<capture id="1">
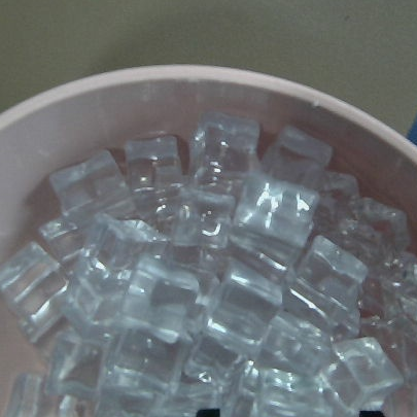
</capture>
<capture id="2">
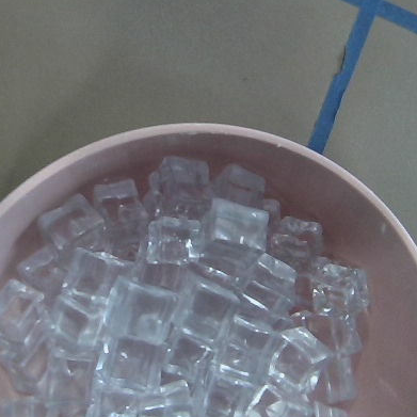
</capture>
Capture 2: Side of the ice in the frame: left.
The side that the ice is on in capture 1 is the left.
